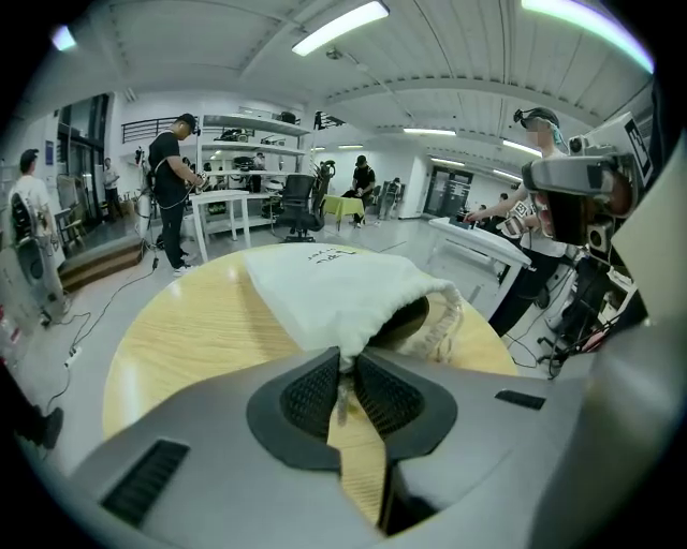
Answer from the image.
The distance between the lens and the spot at pixel (x=297, y=145) is 2.88 meters.
Measured from the camera, the farther of the spot at pixel (x=382, y=236) and the spot at pixel (x=278, y=184) is the spot at pixel (x=382, y=236).
Measured from the camera, the closer of the spot at pixel (x=476, y=146) and the spot at pixel (x=251, y=149) is the spot at pixel (x=251, y=149).
Looking through the camera, the spot at pixel (x=277, y=205) is about 2.60 meters away.
The camera is separated from the spot at pixel (x=330, y=202) by 3.10 meters.
The distance from the spot at pixel (x=251, y=149) to the spot at pixel (x=277, y=205) is 1.08 meters.
distance from the spot at pixel (x=476, y=146) to the spot at pixel (x=278, y=184) is roughly 5.44 meters
The actual distance between the spot at pixel (x=330, y=202) and the spot at pixel (x=382, y=236) is close to 1.33 meters.
